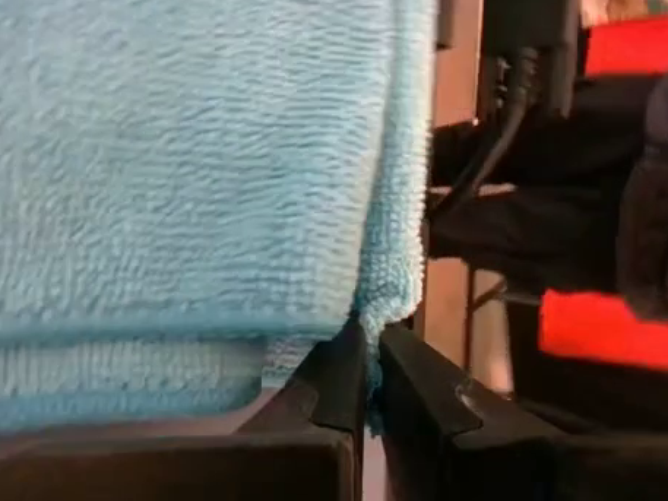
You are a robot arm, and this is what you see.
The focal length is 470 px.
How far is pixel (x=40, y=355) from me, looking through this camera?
78 mm, roughly.
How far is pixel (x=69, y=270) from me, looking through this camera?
77 mm, roughly.
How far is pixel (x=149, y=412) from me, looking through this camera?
87 mm, roughly.
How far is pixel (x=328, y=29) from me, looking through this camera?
93 mm, roughly.
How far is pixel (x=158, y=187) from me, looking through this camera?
83 mm, roughly.
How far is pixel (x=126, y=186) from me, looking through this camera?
81 mm, roughly.
